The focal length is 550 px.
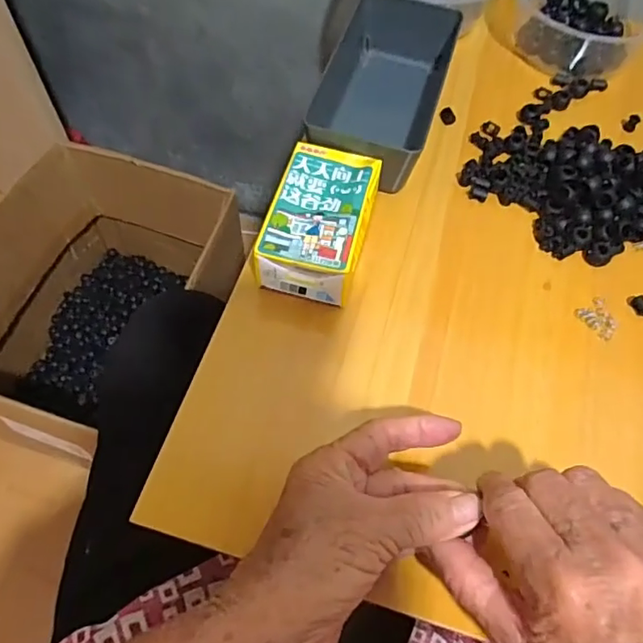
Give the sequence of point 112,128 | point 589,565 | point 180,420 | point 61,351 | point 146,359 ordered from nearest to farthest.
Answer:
point 589,565, point 180,420, point 146,359, point 61,351, point 112,128

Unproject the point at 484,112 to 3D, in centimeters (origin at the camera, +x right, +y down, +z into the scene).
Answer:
(14.4, -18.5, 48.3)

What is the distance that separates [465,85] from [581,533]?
41.5 cm

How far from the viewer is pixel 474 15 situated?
51.9 cm

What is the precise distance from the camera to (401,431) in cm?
29.1

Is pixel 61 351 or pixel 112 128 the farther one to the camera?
pixel 112 128

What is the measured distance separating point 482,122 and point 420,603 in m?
0.381

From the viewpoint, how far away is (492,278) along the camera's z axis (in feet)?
1.302

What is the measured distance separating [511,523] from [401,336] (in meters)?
0.159

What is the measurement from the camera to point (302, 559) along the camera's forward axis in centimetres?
22.1

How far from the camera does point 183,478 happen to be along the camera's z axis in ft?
1.049

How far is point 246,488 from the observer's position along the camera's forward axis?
32.4 centimetres

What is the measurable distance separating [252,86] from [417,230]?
0.500 metres

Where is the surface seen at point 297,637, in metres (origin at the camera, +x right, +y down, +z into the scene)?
(-0.009, 0.124, 0.213)

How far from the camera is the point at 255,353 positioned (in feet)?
1.180

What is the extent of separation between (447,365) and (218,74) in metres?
0.637

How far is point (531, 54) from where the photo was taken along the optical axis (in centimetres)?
52.2

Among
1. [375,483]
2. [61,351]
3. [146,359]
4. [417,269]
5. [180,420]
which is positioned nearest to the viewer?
[375,483]

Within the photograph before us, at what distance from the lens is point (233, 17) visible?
0.716m

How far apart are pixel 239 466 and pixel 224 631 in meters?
0.123

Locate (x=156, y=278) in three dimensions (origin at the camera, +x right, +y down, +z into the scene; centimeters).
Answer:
(-28.6, -7.5, 94.7)

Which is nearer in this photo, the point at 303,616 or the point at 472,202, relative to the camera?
the point at 303,616
